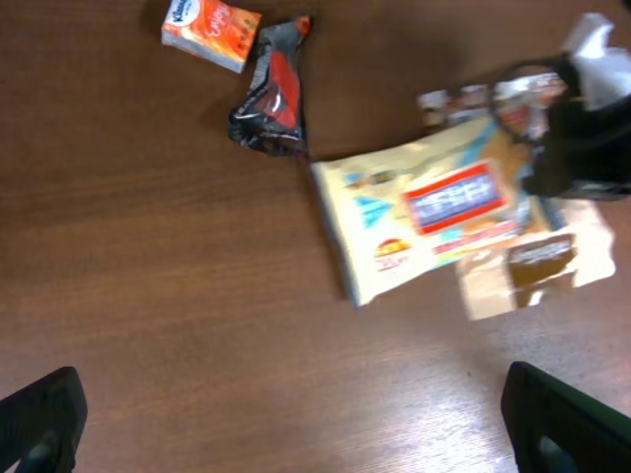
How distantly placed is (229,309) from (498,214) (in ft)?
0.90

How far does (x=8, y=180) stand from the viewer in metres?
0.34

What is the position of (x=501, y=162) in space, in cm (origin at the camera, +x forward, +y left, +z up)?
(43.3, -18.5, 7.4)

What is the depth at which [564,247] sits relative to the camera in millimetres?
463

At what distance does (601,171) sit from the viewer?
31.7cm

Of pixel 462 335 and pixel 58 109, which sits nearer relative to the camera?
pixel 58 109

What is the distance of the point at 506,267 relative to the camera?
442mm

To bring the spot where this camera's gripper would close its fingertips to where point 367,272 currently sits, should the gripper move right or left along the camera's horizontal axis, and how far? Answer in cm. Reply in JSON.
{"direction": "right", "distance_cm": 5.4}

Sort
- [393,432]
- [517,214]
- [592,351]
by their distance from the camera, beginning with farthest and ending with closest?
[592,351] → [517,214] → [393,432]

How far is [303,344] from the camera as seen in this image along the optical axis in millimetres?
386

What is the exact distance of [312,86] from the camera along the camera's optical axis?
40.7 cm

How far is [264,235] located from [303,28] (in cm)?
19.6

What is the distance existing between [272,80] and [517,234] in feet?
0.93

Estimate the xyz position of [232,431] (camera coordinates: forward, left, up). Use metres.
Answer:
(0.365, 0.072, -0.169)

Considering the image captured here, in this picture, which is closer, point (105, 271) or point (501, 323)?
point (105, 271)

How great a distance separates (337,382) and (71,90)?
347mm

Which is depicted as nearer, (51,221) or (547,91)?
(51,221)

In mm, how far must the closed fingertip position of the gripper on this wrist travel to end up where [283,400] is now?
305

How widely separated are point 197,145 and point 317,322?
19.3 cm

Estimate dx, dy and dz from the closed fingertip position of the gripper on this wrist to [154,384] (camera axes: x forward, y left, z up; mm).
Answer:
(257, 130, -91)

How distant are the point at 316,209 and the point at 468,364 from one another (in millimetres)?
215

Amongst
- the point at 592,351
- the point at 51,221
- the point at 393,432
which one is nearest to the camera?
the point at 51,221

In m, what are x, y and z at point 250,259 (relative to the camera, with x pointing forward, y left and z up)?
(0.380, 0.058, -0.021)

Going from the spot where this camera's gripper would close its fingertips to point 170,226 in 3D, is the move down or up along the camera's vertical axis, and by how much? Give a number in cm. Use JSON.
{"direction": "up", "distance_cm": 4.2}

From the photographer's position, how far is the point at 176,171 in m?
0.37

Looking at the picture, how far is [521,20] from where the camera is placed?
0.47 meters

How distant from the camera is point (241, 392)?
36.9 centimetres
